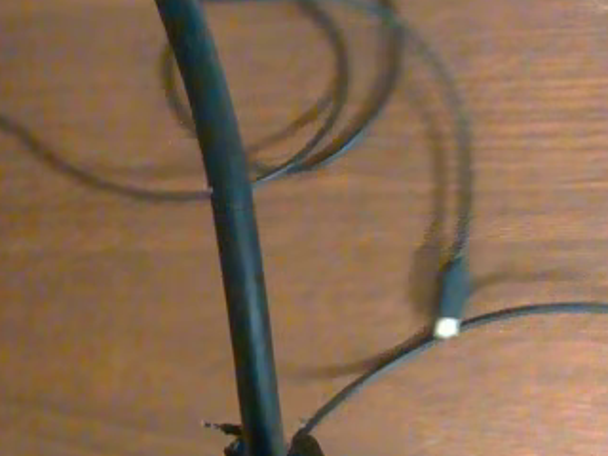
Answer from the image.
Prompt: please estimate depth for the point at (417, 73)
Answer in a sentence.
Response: That's 30.7 cm.

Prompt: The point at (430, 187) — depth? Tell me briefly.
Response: Roughly 29.5 cm.

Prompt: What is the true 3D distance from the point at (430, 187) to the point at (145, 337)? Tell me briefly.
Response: Roughly 15.4 cm.

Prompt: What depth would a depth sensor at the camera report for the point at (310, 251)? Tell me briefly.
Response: About 29.5 cm from the camera.

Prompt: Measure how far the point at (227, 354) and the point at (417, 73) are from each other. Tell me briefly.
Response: Looks like 16.5 cm.

